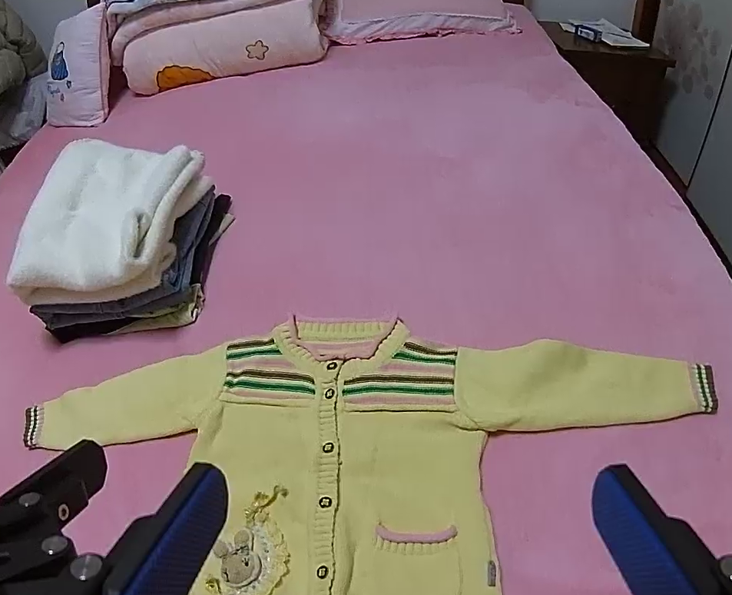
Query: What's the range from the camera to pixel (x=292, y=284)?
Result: 0.651 m
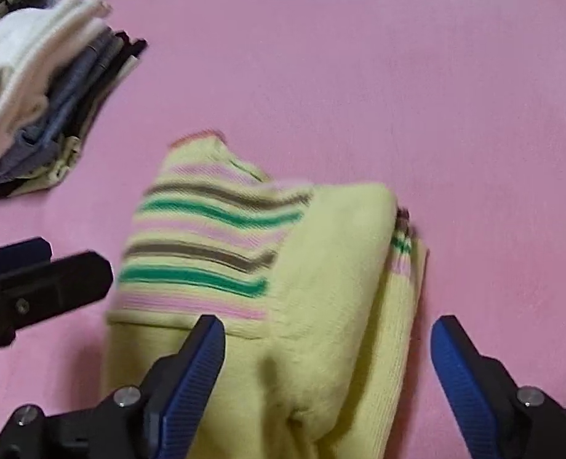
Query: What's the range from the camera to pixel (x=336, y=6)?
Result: 0.414 m
